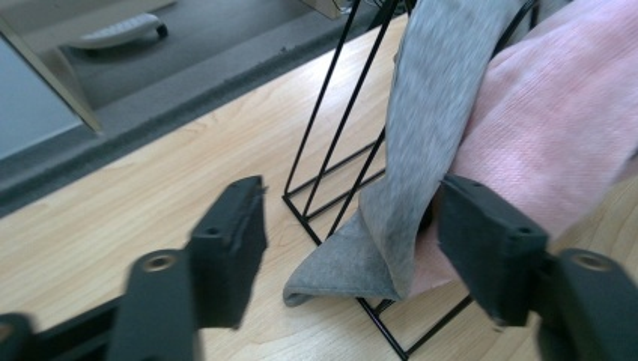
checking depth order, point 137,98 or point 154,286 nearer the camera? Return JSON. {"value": "point 154,286"}
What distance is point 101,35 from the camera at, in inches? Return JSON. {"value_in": 55.8}
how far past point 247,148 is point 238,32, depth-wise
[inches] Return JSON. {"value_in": 47.6}
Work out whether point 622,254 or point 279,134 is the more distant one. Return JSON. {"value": "point 279,134"}
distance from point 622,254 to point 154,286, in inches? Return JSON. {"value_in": 12.6}
